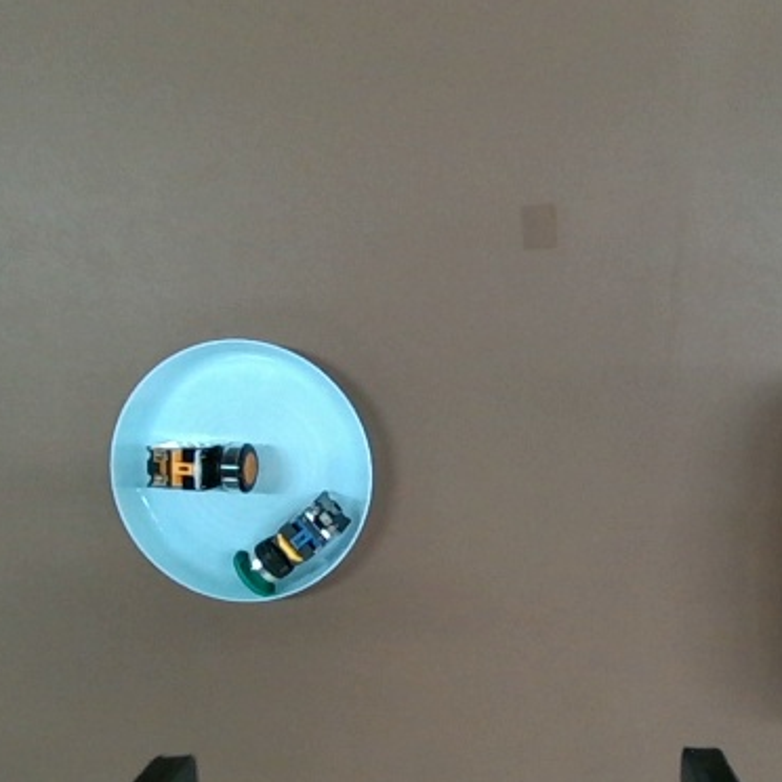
In reality, the blue plate is seven inches wide.
The scene depth at the blue plate is twenty-three inches.
